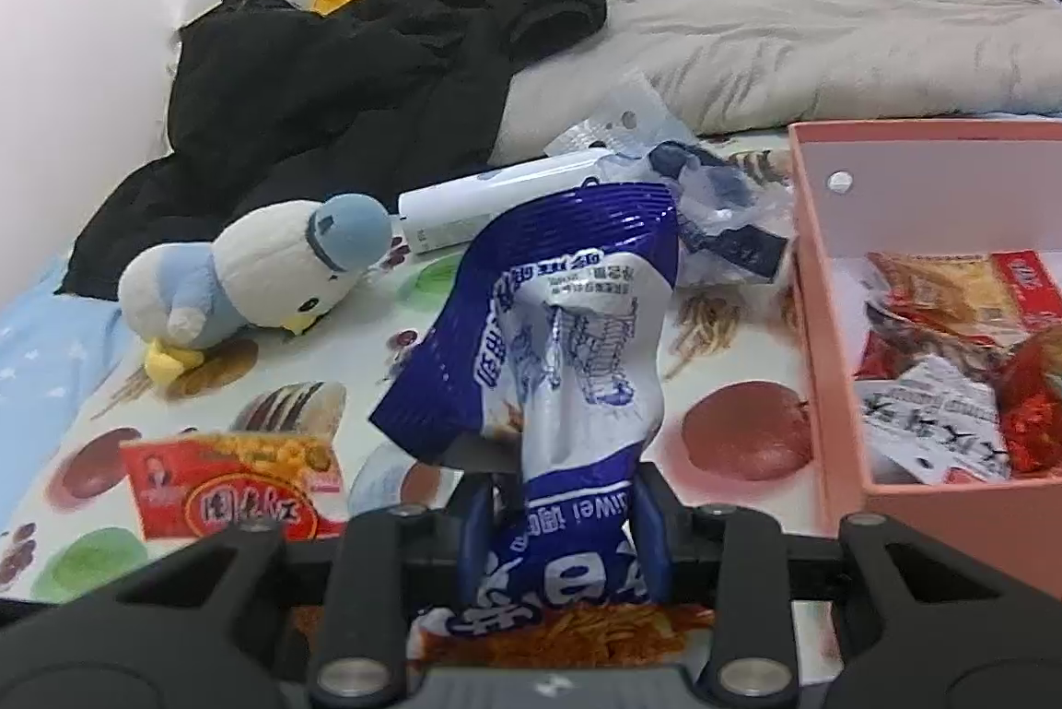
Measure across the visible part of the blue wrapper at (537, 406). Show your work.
True size ≈ 5.5 cm
Opposite edges: (387, 393), (661, 418)
Size in pixels = √((661 - 387)² + (418 - 393)²) = 275 px
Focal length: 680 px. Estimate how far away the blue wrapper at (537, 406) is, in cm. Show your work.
Depth = focal length × true size / size in pixels = 680 × 5.5 / 275 = 13.6 cm
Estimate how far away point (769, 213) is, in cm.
45.3
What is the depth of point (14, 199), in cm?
112.8
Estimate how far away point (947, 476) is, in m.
0.268
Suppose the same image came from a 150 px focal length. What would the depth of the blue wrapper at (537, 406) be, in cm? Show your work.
Depth = focal length × true size / size in pixels = 150 × 5.5 / 275 = 3.0 cm
